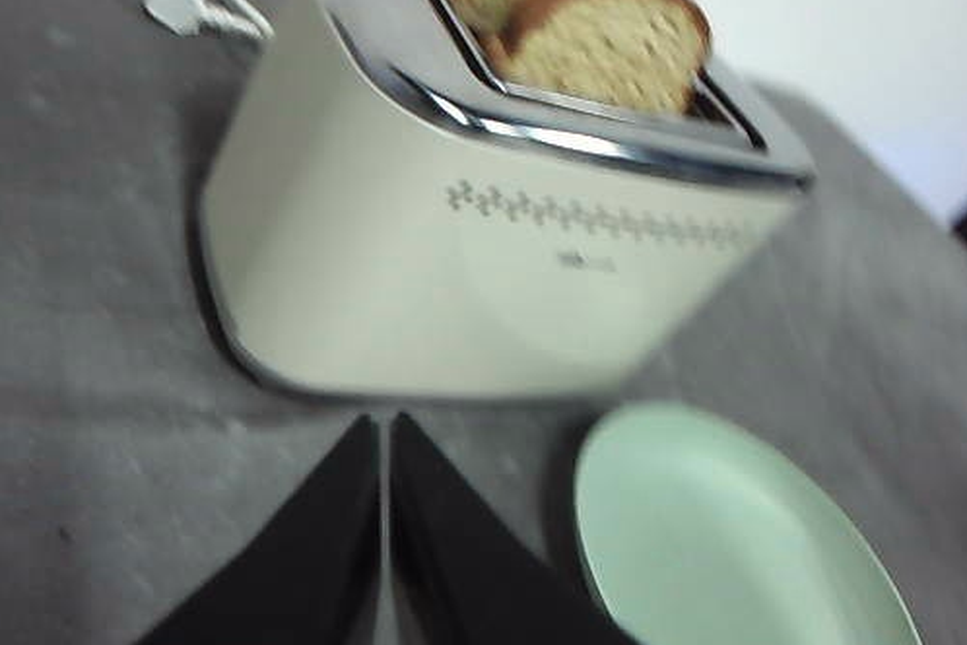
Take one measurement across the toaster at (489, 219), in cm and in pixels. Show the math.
True size ≈ 25.1 cm
Endpoints: (233, 117), (700, 304)
Size in pixels = √((700 - 233)² + (304 - 117)²) = 503 px
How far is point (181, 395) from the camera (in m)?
0.395
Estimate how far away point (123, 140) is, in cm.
50.7
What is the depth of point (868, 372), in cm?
69.4
